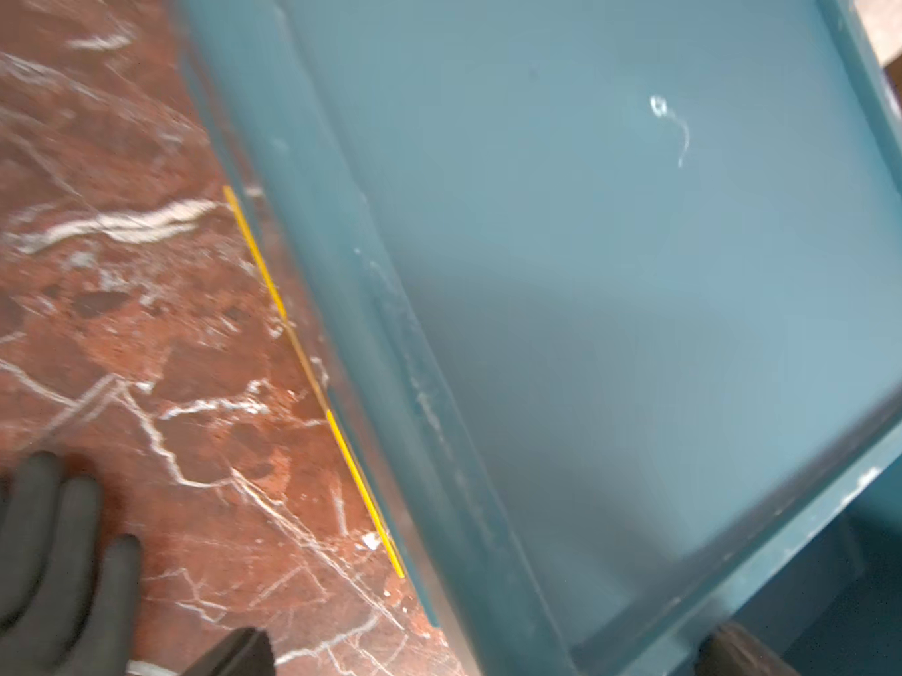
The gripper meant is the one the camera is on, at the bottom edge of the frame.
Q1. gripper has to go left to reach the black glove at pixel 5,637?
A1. yes

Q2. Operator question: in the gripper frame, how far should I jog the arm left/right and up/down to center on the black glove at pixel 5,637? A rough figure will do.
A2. left by 0.22 m, down by 0.10 m

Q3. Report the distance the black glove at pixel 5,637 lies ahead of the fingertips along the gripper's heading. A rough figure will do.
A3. about 0.07 m

